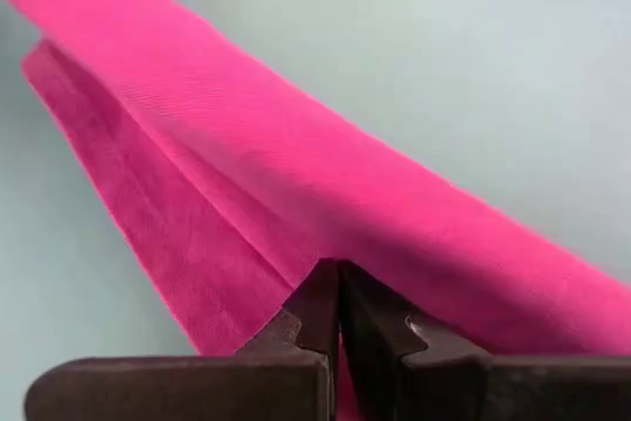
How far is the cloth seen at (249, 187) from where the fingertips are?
0.043 meters
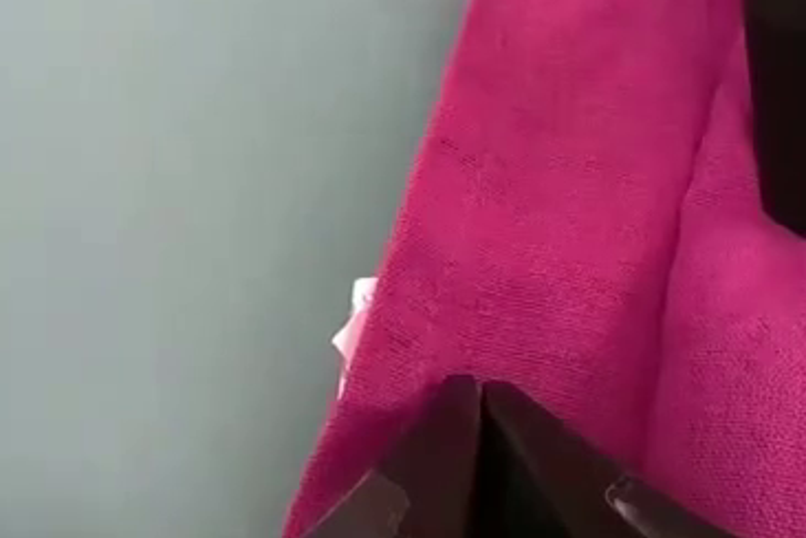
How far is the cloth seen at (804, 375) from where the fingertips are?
0.046 meters
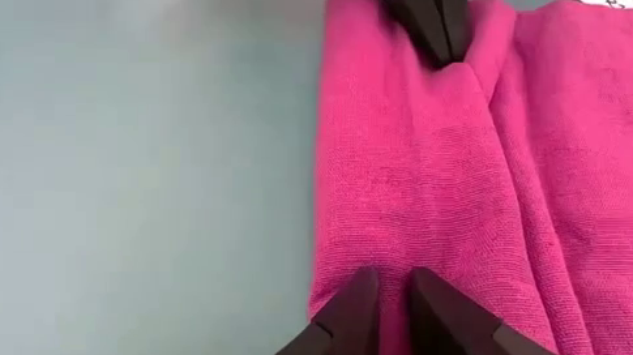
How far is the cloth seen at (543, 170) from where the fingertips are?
0.061 meters
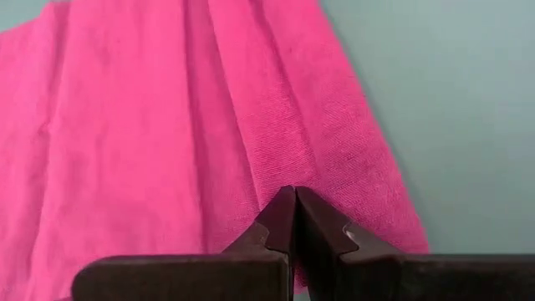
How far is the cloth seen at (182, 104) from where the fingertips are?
0.089 meters
